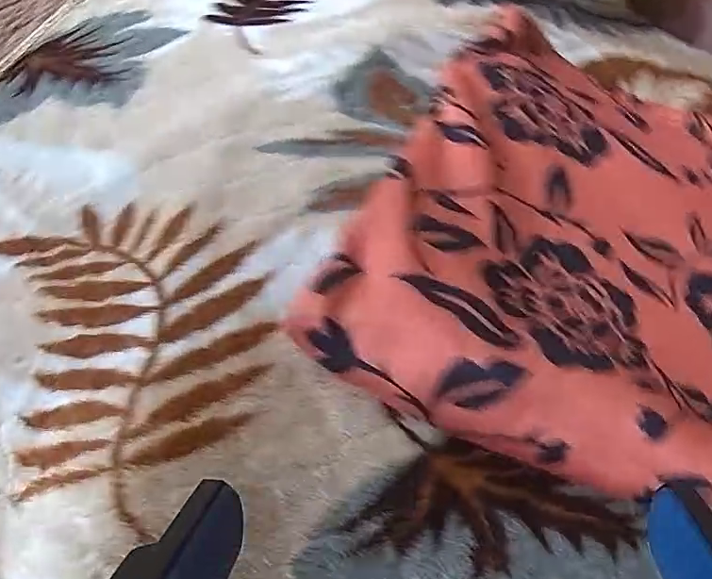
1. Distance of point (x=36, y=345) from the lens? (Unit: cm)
21.9
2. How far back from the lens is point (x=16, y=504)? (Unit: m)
0.175
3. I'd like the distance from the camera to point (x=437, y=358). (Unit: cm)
19.2
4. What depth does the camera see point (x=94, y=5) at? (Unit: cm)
37.9
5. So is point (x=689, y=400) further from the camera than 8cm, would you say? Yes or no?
Yes.
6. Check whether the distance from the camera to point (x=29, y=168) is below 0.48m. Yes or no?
Yes.
